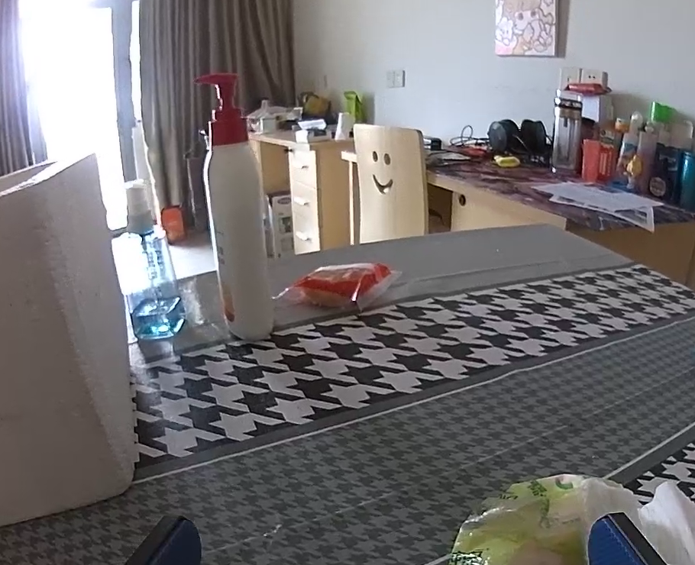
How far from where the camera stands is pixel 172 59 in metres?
3.061

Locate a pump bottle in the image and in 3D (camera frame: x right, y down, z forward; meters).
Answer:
(237,230), at (-0.073, -0.037, 0.311)

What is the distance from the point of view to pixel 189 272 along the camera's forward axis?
2.562 meters

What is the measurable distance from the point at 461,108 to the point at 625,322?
61.84 inches

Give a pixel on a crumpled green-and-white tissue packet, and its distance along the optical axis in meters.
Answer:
(512, 556), 0.135 meters

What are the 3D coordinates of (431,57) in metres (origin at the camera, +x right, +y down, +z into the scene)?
(0.330, -0.985, 1.845)

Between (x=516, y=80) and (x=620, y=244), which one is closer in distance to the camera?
(x=620, y=244)

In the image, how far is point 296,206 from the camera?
6.805ft

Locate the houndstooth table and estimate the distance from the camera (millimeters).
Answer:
(390, 398), 271 millimeters

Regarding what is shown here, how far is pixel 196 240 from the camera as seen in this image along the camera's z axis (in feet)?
10.150

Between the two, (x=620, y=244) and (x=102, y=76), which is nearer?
(x=620, y=244)

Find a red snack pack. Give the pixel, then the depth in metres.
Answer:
[341,283], 0.381 metres

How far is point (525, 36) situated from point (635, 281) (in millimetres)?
1240

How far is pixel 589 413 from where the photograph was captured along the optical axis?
0.246 meters

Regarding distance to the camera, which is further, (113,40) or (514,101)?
(113,40)

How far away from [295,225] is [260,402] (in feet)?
6.263

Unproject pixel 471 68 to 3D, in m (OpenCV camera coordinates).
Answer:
(0.442, -0.840, 1.630)

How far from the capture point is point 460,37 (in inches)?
64.76

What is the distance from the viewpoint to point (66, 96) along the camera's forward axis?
9.606 ft

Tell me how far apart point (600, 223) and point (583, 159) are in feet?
1.573

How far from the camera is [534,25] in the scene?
1285 mm

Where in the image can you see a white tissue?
(680, 560)
